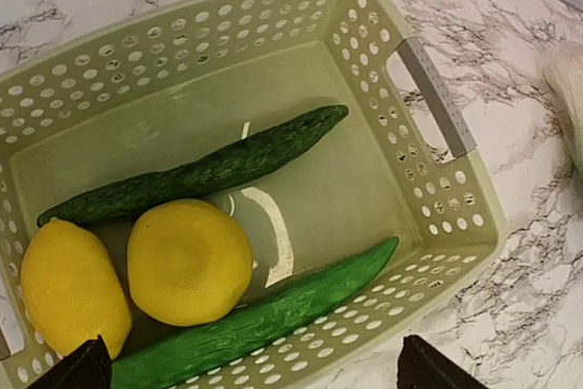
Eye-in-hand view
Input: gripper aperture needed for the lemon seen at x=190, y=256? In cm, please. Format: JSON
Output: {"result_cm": 6.7}
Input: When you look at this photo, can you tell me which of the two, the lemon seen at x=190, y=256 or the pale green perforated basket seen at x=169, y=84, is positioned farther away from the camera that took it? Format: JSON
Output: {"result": "pale green perforated basket"}
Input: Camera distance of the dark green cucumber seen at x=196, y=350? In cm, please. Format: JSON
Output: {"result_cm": 19.2}
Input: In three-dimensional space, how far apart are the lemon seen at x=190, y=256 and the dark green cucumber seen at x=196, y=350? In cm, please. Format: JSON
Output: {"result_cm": 6.1}
